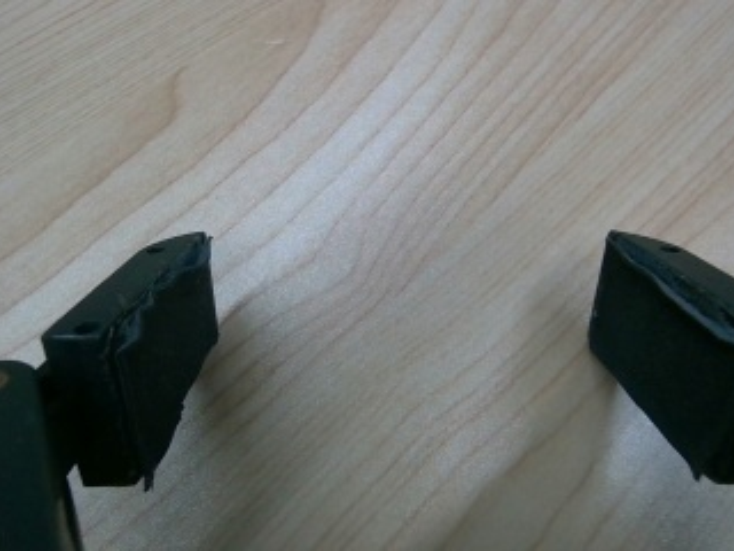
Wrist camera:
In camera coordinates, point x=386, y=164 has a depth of 12.1 cm.
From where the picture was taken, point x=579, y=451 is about 9.4 cm away.
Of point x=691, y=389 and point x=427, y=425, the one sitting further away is point x=427, y=425.
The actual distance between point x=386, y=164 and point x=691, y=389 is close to 7.9 cm.
